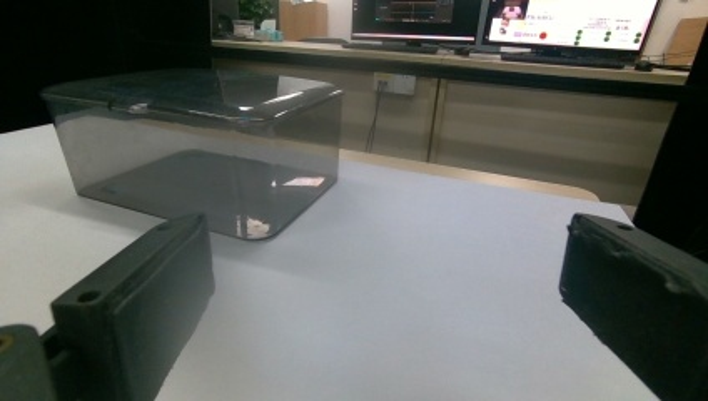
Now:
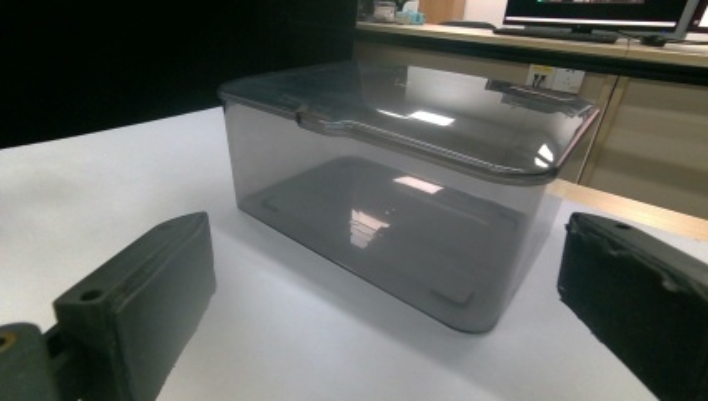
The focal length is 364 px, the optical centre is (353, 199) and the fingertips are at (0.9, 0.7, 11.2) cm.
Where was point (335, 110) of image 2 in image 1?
[138, 97]
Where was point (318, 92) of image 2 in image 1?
[130, 88]
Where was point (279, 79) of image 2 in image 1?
[100, 81]
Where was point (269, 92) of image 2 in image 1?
[86, 90]
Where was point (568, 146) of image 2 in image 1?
[295, 106]
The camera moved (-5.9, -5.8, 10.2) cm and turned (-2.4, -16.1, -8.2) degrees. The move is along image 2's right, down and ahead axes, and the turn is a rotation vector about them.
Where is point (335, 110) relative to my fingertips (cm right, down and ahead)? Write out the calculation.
In image 1: (138, 97)
Lens distortion: small
Corrected for the turn = (138, 97) rotated by (2.4, 16.1, 8.2) degrees = (272, 72)
Shift in x = 272 - 335 = -63 px
Pixels from centre = 272 - 353 = -81 px
Depth = (focal length * move right - pixels from centre * move ahead) / shift = (364 * (-5.9) - (-81) * 10.2) / (-63) = (-2147.6 - (-826.2)) / (-63) = -1321.4 / (-63) = 21.0 cm
Right of the camera = (x - centre x) * depth / focal length = (335 - 353) * 21.0 / 364 = -1.0 cm
Down from the camera = (y - centre y) * depth / focal length = (110 - 199) * 21.0 / 364 = -5.1 cm
Offset = (right, down, depth) - fingertips = (-1.0, -5.1, 21.0) - (0.9, 0.7, 11.2) = (-1.9, -5.8, 9.8) cm
Would the fingertips close on that exact spot? no
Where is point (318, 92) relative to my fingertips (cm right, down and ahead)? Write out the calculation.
In image 1: (130, 88)
Lens distortion: small
Corrected for the turn = (130, 88) rotated by (2.4, 16.1, 8.2) degrees = (267, 64)
Shift in x = 267 - 318 = -51 px
Pixels from centre = 267 - 353 = -86 px
Depth = (focal length * move right - pixels from centre * move ahead) / shift = (364 * (-5.9) - (-86) * 10.2) / (-51) = (-2147.6 - (-877.2)) / (-51) = -1270.4 / (-51) = 24.9 cm
Right of the camera = (x - centre x) * depth / focal length = (318 - 353) * 24.9 / 364 = -2.4 cm
Down from the camera = (y - centre y) * depth / focal length = (92 - 199) * 24.9 / 364 = -7.3 cm
Offset = (right, down, depth) - fingertips = (-2.4, -7.3, 24.9) - (0.9, 0.7, 11.2) = (-3.3, -8.0, 13.7) cm
Would the fingertips close on that exact spot? no
